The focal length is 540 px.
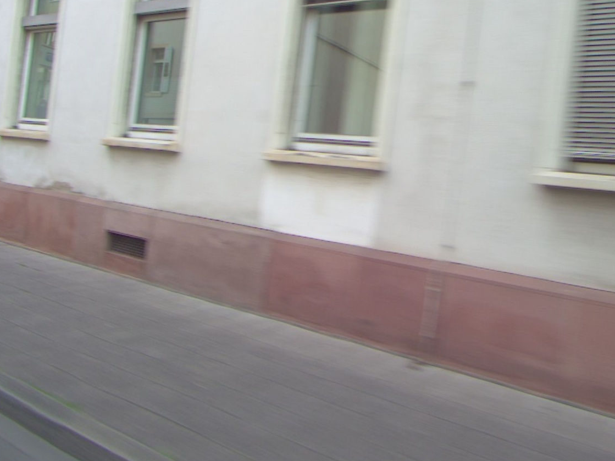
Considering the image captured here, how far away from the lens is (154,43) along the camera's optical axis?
8.18 metres

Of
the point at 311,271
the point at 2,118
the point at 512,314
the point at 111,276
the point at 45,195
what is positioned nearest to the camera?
the point at 512,314

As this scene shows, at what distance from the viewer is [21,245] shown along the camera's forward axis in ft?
29.8

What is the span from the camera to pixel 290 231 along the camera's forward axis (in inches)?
230

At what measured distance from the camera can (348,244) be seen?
212 inches

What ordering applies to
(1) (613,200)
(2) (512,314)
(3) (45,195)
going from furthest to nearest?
(3) (45,195)
(2) (512,314)
(1) (613,200)

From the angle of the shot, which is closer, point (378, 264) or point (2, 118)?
point (378, 264)

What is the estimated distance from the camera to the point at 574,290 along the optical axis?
4.00 metres

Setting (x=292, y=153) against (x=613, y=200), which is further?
(x=292, y=153)

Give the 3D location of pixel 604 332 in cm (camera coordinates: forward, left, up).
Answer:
(380, -221, -74)

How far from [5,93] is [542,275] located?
29.8 feet

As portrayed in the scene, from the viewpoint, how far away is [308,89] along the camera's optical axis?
5999 millimetres

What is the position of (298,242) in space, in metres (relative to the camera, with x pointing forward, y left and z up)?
(5.70, 0.08, -0.12)

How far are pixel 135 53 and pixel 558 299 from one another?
252 inches

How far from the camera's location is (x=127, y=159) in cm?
764

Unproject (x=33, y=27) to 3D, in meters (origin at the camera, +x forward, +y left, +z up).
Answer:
(9.48, 4.40, 3.18)

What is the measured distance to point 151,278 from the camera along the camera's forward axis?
7.12 m

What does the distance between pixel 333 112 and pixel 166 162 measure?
293cm

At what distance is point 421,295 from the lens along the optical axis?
4776 millimetres

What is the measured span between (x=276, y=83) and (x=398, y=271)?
8.16 ft

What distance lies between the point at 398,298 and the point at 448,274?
53cm

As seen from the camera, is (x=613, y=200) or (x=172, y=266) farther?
(x=172, y=266)

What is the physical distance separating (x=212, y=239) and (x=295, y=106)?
1.76 meters
